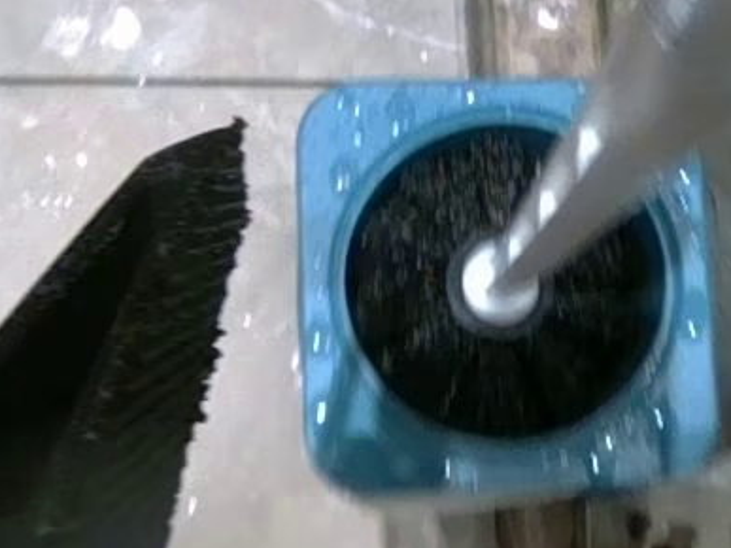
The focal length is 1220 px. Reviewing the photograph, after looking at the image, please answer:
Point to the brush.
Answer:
(607, 146)

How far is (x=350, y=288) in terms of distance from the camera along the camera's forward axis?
29.1 centimetres

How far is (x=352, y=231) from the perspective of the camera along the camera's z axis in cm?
29.1

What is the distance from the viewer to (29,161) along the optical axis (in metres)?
0.463

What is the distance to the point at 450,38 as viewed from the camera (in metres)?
0.480

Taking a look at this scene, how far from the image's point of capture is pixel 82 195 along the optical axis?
0.462 meters

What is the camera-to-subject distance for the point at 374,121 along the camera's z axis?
29.6cm

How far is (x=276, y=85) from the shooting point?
47.3 cm

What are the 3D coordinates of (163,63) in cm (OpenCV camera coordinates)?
(-7.5, -8.0, 47.1)

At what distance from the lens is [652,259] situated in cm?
29.2
